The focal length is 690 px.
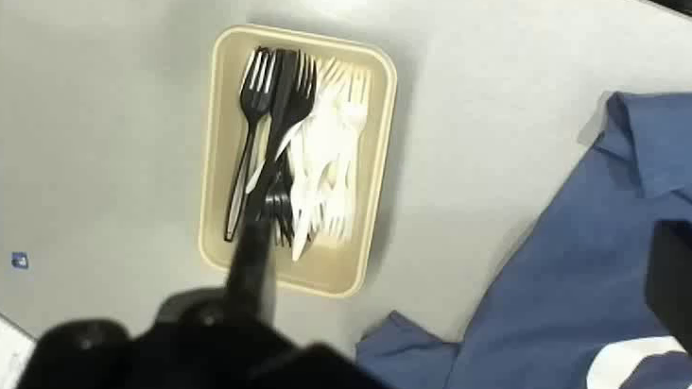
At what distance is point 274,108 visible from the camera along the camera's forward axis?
1.939ft

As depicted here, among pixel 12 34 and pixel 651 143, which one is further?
pixel 12 34

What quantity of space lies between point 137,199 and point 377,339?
10.55 inches

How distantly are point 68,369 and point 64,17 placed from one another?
1.985ft

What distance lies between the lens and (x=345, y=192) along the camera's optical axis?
0.603 m

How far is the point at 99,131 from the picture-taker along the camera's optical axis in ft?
2.167

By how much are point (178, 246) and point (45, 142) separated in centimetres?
16.9

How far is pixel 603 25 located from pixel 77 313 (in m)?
0.585

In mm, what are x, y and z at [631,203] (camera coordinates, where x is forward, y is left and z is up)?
(568, -229, -7)

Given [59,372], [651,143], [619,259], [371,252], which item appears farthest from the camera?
[371,252]

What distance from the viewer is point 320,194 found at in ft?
2.000

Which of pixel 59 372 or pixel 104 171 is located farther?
pixel 104 171

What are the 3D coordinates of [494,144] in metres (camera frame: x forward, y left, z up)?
(0.582, -0.124, 0.042)

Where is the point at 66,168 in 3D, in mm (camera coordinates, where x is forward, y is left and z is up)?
(682, 279, 26)

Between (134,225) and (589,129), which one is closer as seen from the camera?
(589,129)

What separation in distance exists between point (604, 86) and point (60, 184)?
517mm

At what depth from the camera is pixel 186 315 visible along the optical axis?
0.379ft

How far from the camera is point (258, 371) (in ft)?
0.311

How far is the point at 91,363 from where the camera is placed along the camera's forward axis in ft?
0.335

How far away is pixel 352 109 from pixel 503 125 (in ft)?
0.414

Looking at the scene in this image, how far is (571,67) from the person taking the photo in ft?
1.801

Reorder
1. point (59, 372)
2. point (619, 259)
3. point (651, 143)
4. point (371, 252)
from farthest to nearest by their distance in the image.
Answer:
point (371, 252)
point (619, 259)
point (651, 143)
point (59, 372)

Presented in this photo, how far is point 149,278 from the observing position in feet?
2.301
